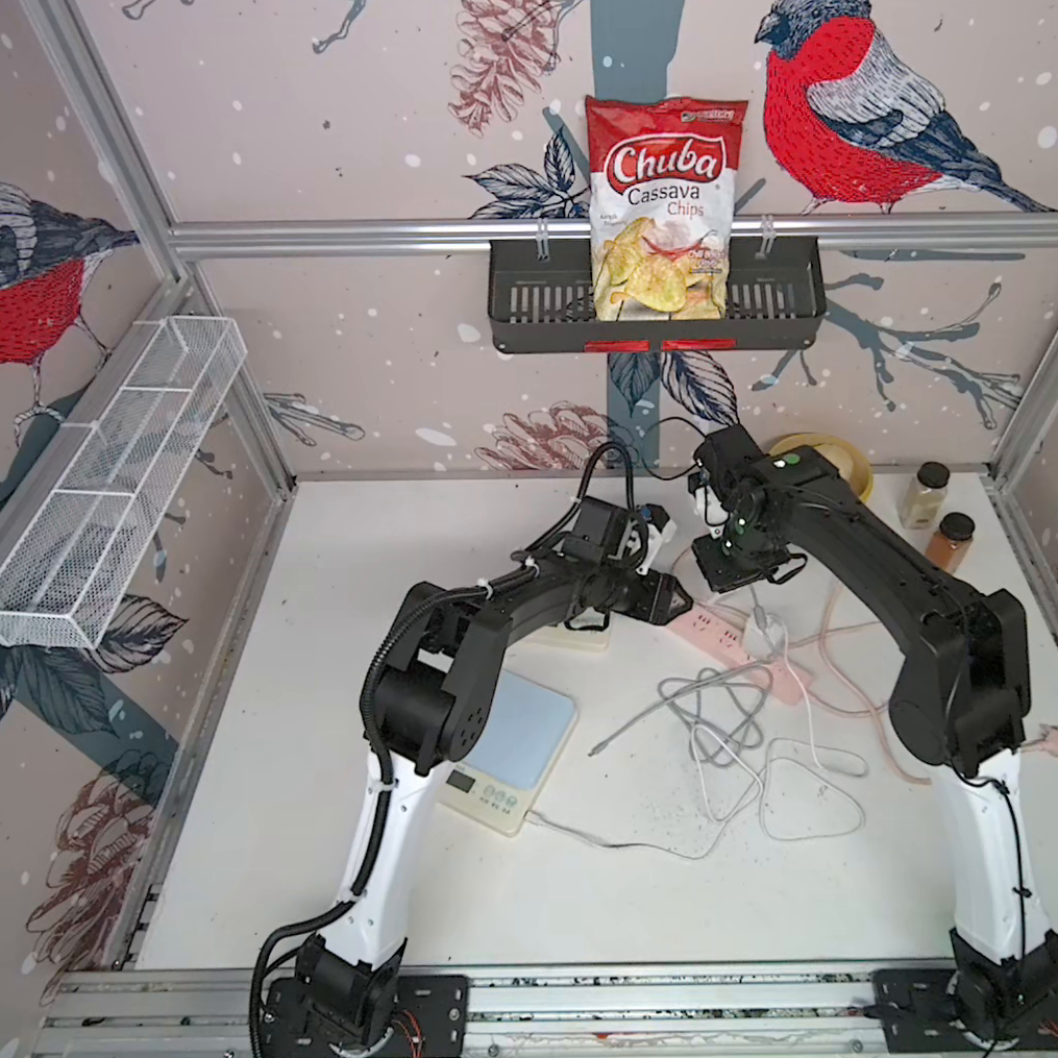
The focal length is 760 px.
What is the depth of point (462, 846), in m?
0.86
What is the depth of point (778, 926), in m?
0.81
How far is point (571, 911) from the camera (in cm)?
82.5
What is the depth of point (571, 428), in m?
1.23
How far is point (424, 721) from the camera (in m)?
0.60
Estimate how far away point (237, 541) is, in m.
1.18
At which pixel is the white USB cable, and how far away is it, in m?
(712, 853), 0.853 m
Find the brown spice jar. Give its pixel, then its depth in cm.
(949, 546), 103.5 cm
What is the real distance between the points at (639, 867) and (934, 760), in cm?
38.6
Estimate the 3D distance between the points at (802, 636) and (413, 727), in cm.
59.6
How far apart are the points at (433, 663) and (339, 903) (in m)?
0.22
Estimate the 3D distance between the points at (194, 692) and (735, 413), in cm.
89.6
